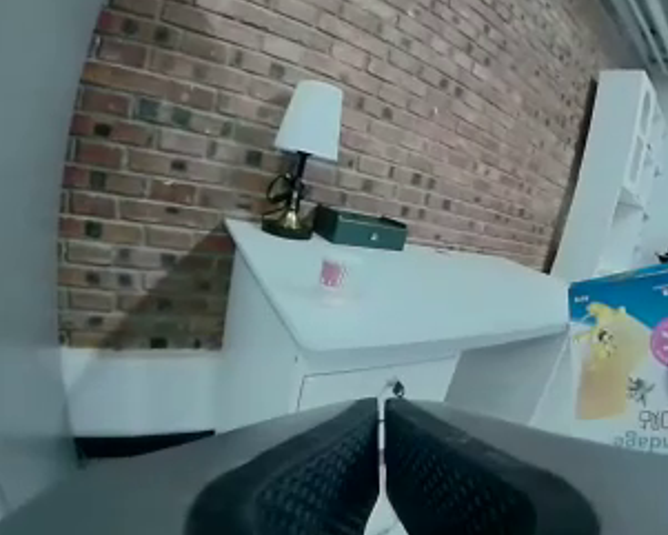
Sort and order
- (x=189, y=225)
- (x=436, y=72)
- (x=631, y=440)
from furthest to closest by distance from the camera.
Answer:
(x=436, y=72), (x=189, y=225), (x=631, y=440)

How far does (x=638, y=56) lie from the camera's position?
189.0 cm

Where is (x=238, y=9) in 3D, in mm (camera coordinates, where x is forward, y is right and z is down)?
(728, -270, -662)

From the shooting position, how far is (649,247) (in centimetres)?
224.9

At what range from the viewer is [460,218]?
137.2 cm

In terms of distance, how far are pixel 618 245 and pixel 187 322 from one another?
9.399ft

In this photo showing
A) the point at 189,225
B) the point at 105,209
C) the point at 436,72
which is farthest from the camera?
the point at 436,72

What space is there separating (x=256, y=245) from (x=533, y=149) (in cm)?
152.0

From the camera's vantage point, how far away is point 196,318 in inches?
38.42

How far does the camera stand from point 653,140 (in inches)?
67.77

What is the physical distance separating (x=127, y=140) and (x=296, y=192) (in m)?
0.446

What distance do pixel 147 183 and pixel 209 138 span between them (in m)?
0.195

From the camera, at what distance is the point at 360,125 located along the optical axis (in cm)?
100.8

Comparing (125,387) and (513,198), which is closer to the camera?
(125,387)

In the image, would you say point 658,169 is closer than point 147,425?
No

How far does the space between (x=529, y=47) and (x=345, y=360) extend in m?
1.670

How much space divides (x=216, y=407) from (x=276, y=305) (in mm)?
751

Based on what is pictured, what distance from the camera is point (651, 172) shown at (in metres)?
1.837

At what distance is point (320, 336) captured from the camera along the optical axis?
1.327ft

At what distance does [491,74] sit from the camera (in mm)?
1185

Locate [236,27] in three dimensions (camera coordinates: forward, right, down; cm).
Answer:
(74.6, -27.3, -61.6)

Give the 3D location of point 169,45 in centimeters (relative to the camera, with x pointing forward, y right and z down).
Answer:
(69.7, -42.1, -53.3)

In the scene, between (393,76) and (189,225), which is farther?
(393,76)
